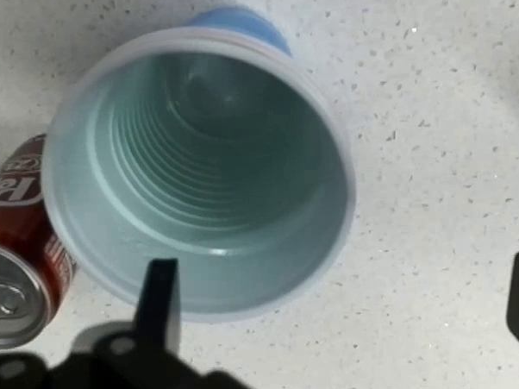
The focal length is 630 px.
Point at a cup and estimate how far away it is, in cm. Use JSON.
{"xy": [196, 173], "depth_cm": 26.3}
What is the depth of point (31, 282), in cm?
24.9
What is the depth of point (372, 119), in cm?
31.1
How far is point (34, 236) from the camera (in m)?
0.250
